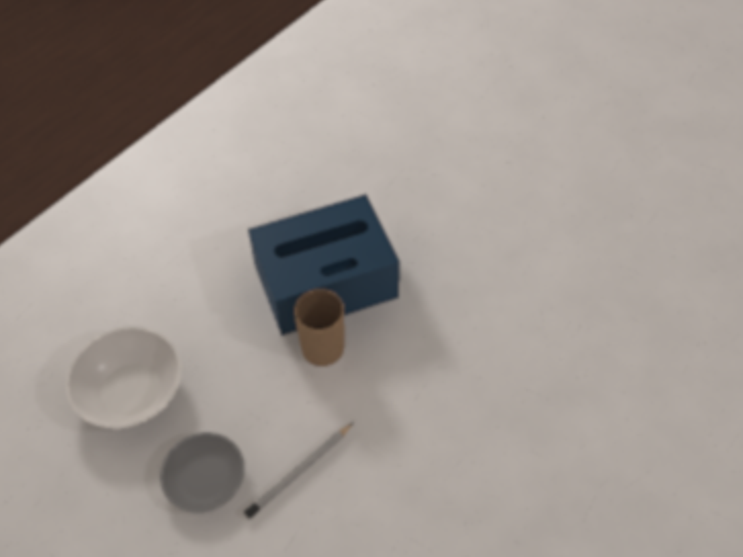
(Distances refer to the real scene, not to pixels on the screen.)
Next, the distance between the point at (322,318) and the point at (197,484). 20 centimetres.
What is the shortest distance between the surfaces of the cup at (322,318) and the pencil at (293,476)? 7 centimetres.
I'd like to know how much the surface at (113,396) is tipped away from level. 1°.
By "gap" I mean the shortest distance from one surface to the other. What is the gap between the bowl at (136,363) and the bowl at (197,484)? 3 centimetres.
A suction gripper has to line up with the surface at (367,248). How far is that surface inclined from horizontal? 0°.
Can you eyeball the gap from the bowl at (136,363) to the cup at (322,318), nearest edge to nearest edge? 11 centimetres.
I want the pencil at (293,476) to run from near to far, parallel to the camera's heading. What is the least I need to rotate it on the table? 47°.
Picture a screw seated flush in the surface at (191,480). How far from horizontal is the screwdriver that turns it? 89°.
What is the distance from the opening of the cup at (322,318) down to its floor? 6 centimetres.
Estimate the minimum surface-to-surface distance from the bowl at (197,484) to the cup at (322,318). 11 centimetres.
